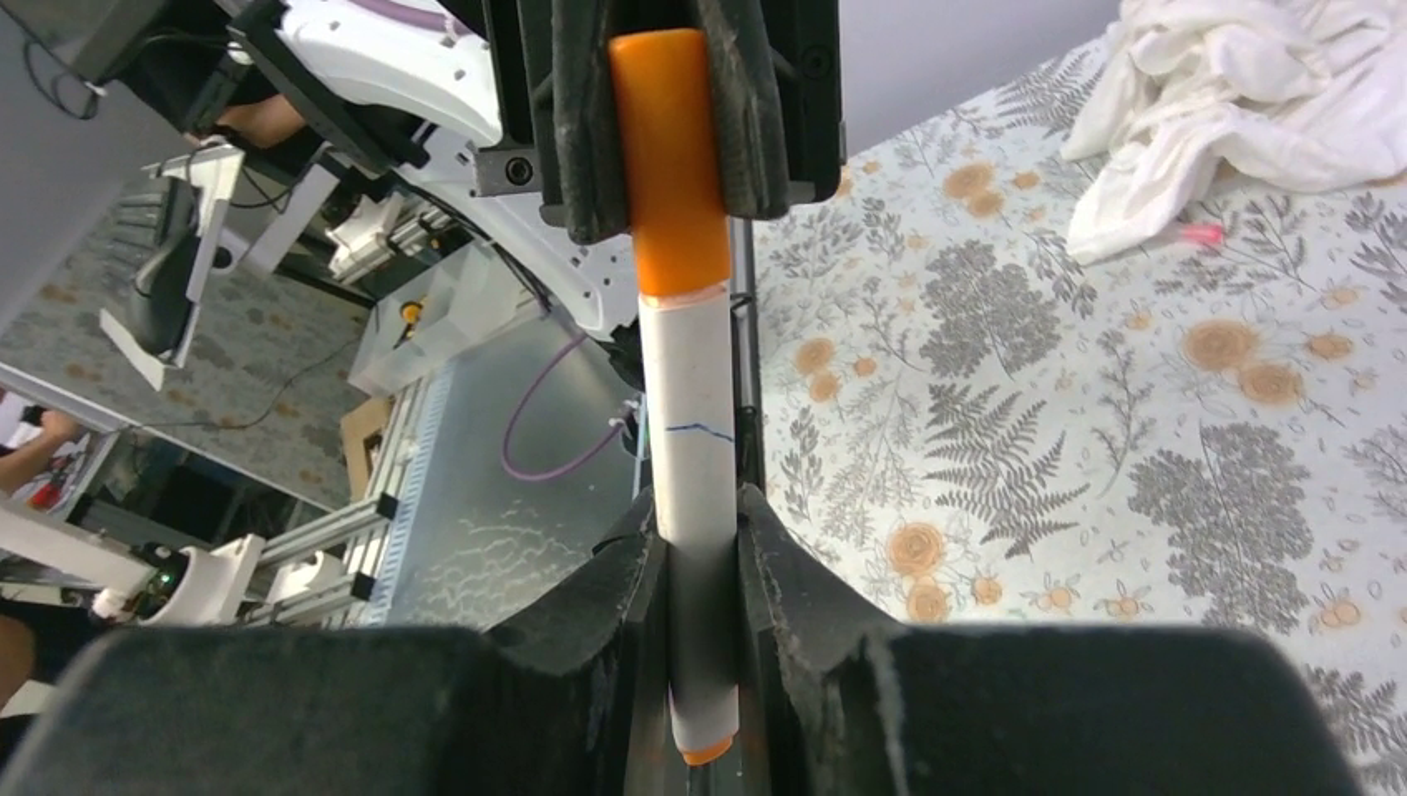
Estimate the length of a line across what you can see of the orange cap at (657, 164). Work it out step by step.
Actual size ≈ 1.0 cm
Endpoints: (626, 168), (715, 157)
Apparent size = √((715 - 626)² + (168 - 157)²) = 90 px
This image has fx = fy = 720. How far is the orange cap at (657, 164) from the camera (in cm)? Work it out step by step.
Distance from the camera = focal length · actual size / apparent size = 720 · 1.0 / 90 = 8.0 cm
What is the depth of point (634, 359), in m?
0.580
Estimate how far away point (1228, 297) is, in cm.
47.6
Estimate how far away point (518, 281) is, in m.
0.962
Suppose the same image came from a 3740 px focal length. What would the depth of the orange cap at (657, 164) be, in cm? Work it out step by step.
Distance from the camera = focal length · actual size / apparent size = 3740 · 1.0 / 90 = 41.6 cm
